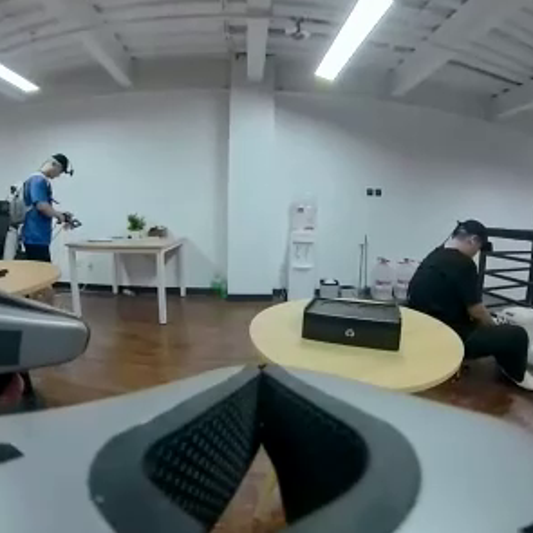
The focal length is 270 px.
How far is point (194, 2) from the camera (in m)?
1.98
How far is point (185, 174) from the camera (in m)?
3.23
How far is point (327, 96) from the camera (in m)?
3.17
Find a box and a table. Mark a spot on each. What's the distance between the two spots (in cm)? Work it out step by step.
Box: pixel (355, 322), depth ≈ 62.3 cm
Table: pixel (284, 342), depth ≈ 65.1 cm
Difference in the image plane ≈ 17.7 cm
Depth difference = 65.1 − 62.3 = 2.8 cm
Distance = √(difference in the image plane² + depth difference²) = √(17.7² + 2.8²) = 17.9 cm
